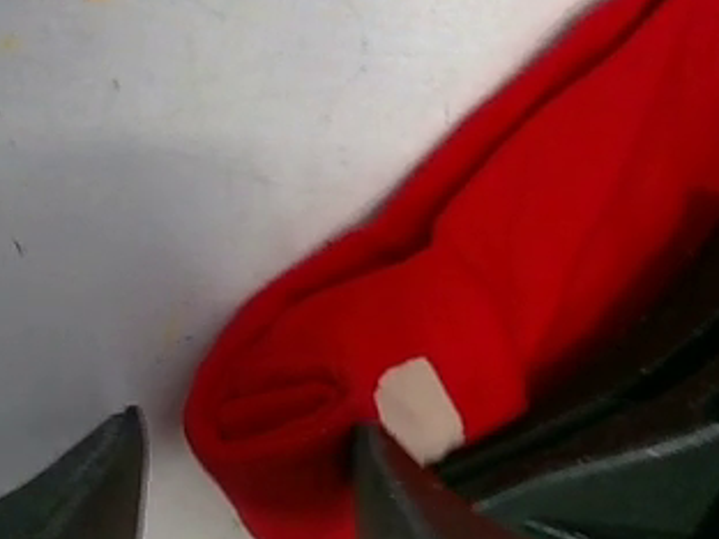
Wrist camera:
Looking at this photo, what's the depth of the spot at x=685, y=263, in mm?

The camera is 223 mm from the spot at x=685, y=263.

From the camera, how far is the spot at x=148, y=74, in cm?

13.3 cm from the camera.

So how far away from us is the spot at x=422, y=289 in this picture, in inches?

6.8 in or so.

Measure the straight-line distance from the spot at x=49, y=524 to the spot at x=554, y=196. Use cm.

Roughly 13.0 cm.

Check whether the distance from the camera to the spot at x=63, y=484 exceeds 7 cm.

Yes

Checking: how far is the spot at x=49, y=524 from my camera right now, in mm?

I'd say 93 mm.

